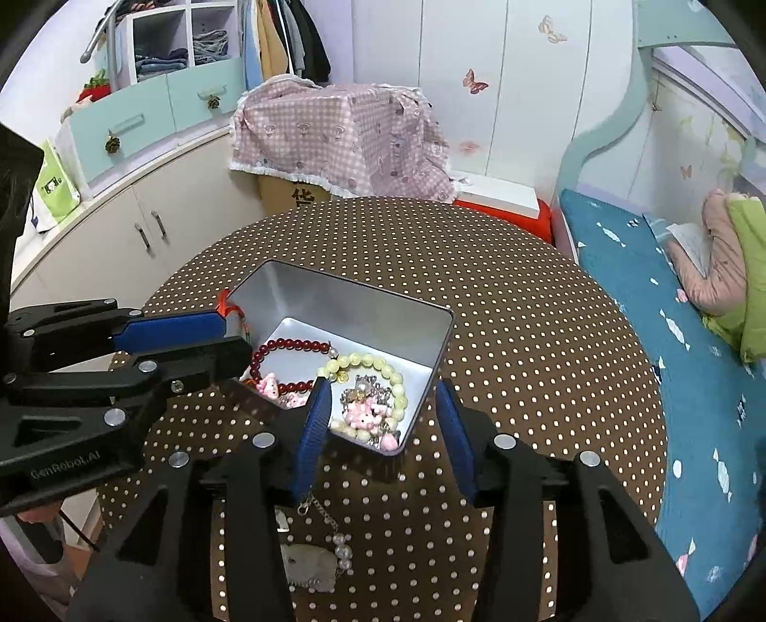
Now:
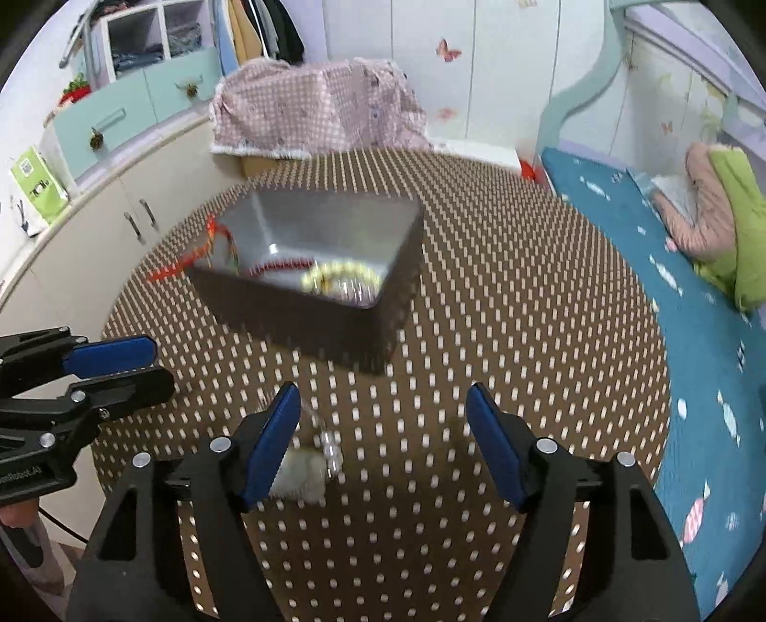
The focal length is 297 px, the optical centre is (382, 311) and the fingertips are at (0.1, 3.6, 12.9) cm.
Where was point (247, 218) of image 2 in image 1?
[260, 287]
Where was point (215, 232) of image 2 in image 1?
[227, 311]
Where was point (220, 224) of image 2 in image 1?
[233, 303]
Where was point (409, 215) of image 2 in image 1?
[441, 324]
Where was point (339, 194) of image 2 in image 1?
[363, 283]
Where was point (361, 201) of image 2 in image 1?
[388, 295]
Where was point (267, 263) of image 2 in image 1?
[280, 340]
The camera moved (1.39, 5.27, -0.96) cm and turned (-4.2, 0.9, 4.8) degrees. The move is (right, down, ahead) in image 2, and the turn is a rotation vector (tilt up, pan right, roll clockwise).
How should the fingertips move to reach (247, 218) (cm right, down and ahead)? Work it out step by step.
Same point in image 1: (260, 287)
Lens distortion: too large to triangulate
Depth by eye ≈ 21.8 cm
Right of the camera ≈ -11.1 cm
Down from the camera ≈ -7.7 cm
From the fingertips = (right, down, depth) - fingertips = (-11.1, -7.7, 21.8) - (0.1, 3.6, 12.9) = (-11.2, -11.3, 8.9) cm
If I closed now, would that point be between the fingertips? no
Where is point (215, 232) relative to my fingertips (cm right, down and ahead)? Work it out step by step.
Same point in image 1: (227, 311)
Lens distortion: too large to triangulate
Depth by eye ≈ 18.7 cm
Right of the camera ≈ -12.2 cm
Down from the camera ≈ -5.8 cm
From the fingertips = (right, down, depth) - fingertips = (-12.2, -5.8, 18.7) - (0.1, 3.6, 12.9) = (-12.3, -9.4, 5.8) cm
If I closed now, would that point be between the fingertips? no
